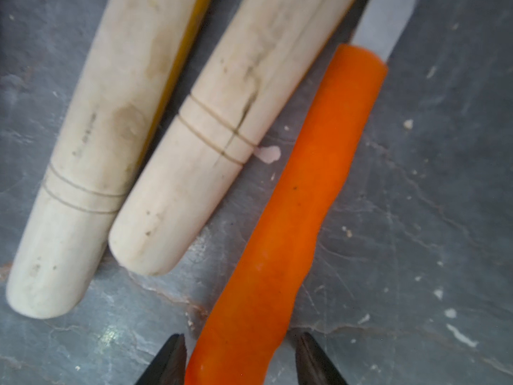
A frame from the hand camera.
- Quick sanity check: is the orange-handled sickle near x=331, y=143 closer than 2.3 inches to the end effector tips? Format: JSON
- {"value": false}
